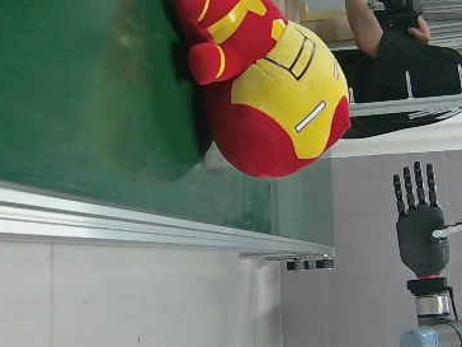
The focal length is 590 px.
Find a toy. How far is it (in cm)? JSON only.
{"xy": [272, 80], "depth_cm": 45.2}
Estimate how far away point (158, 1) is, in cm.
40.3
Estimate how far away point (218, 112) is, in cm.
46.9
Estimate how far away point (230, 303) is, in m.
1.222
